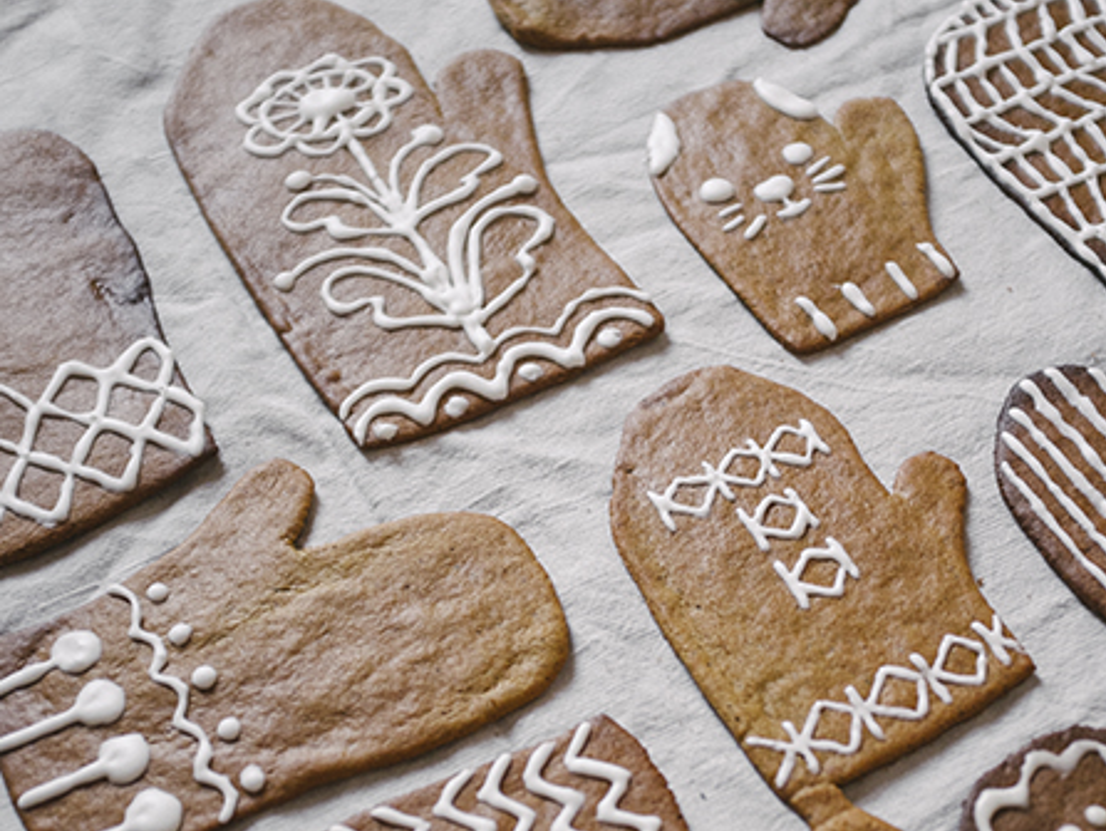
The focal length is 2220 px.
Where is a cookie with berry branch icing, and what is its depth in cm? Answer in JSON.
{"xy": [395, 219], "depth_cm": 46.4}
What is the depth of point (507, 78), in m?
0.488
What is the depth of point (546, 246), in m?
0.457
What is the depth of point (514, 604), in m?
0.409
